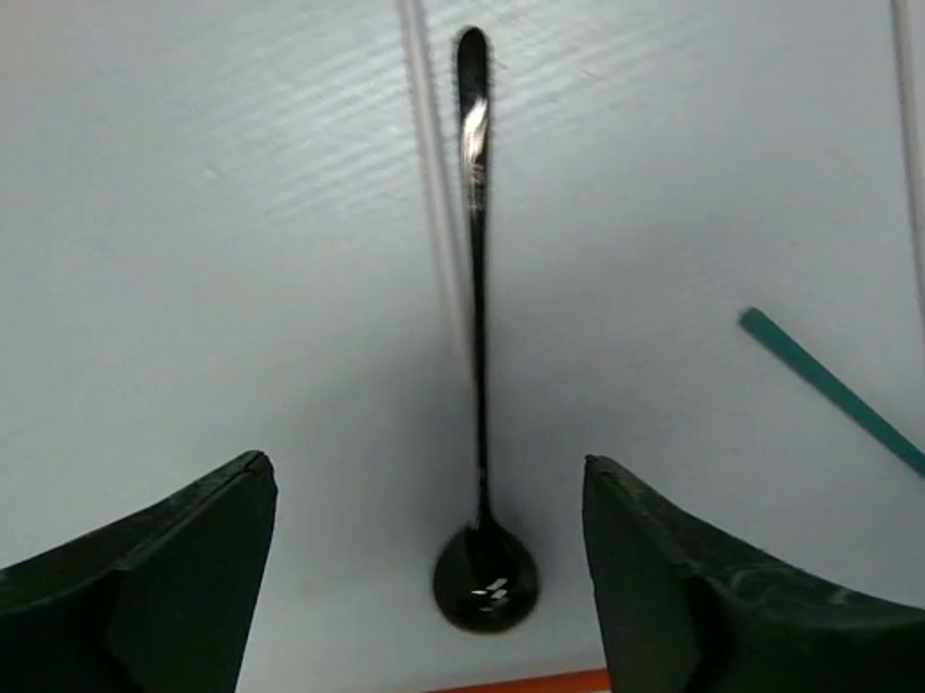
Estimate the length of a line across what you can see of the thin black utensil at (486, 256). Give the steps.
Physical size ≈ 20.0 cm
Opposite edges: (486, 40), (486, 631)
Apparent size = 631 - 40 = 591 px
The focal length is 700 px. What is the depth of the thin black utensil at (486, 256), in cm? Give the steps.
Distance from the camera = focal length * physical size / apparent size = 700 * 20.0 / 591 = 23.7 cm
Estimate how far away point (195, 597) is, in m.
0.104
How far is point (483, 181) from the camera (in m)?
0.223
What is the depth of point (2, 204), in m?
0.233
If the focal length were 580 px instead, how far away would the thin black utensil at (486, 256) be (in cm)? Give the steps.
Distance from the camera = focal length * physical size / apparent size = 580 * 20.0 / 591 = 19.6 cm
